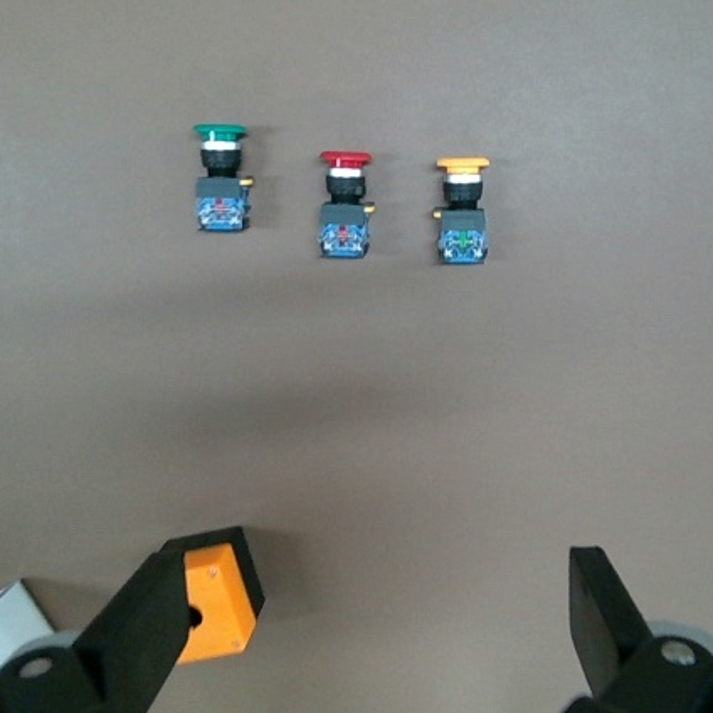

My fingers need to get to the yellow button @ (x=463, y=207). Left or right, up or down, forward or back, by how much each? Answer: 0.045 metres to the right, then 0.108 metres up, then 0.333 metres forward
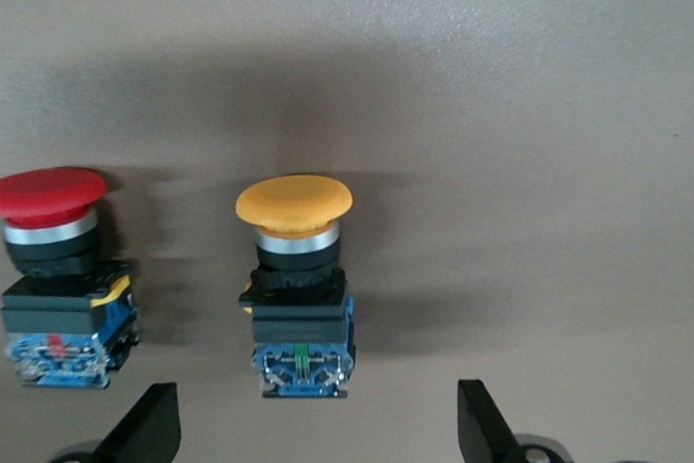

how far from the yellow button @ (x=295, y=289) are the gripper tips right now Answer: About 0.035 metres
